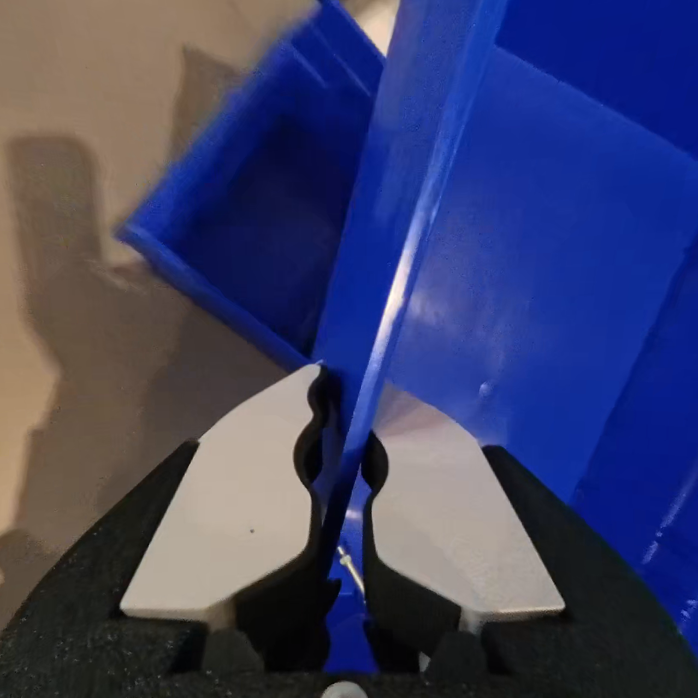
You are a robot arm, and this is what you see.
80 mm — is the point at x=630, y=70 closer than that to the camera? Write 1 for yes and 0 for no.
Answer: 0
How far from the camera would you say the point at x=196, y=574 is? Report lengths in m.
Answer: 0.063 m
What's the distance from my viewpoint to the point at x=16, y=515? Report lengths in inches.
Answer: 11.3 in
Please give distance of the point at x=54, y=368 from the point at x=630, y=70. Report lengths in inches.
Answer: 14.3 in
